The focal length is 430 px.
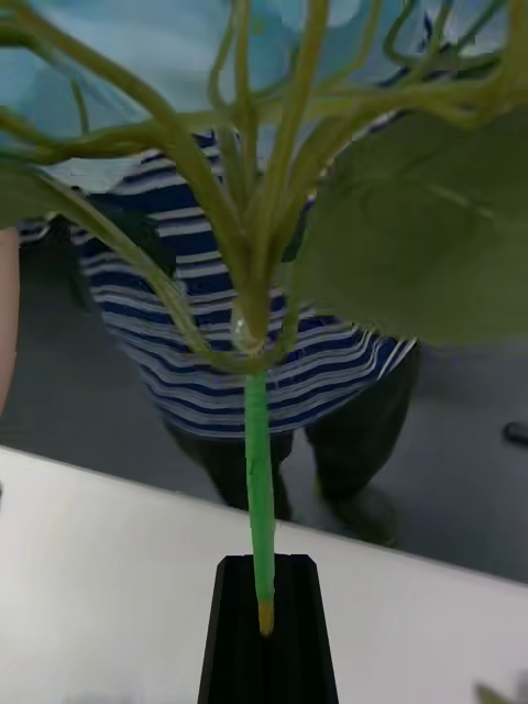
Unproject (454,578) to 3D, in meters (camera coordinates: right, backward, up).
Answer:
(0.204, -0.445, -0.234)

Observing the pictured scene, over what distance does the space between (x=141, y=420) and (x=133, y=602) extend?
1.135 metres

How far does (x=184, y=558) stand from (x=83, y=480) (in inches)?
7.50

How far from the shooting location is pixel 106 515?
547mm

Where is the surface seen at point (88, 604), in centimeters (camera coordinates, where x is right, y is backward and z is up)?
(-18.9, -47.6, -27.9)

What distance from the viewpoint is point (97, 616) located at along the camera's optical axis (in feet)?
1.527

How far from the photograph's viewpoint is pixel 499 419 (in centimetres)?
136.0

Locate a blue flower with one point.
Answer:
(257, 461)

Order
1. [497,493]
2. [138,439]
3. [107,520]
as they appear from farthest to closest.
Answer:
[138,439] > [497,493] > [107,520]

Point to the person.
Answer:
(204,385)

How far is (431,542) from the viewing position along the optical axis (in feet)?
3.749

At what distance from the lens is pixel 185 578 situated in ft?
1.578

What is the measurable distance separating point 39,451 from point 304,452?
0.941 m

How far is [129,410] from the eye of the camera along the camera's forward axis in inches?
63.19

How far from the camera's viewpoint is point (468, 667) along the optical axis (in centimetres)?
39.3

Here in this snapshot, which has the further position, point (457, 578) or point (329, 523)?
point (329, 523)

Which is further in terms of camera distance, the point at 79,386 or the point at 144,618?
the point at 79,386

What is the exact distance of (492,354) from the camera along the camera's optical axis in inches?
60.68

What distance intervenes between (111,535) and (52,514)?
9.4 centimetres
